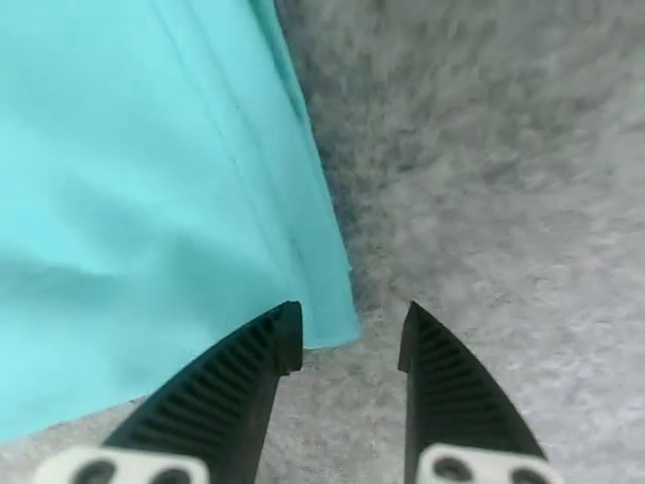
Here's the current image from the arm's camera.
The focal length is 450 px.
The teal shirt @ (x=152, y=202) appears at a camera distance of 125 mm.
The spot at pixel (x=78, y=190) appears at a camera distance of 123 mm.
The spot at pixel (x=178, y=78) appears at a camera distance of 110 mm.
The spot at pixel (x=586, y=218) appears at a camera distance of 131 mm.
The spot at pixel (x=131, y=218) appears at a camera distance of 127 mm.
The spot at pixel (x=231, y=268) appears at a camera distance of 134 mm.
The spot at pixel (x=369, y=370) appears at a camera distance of 163 mm.
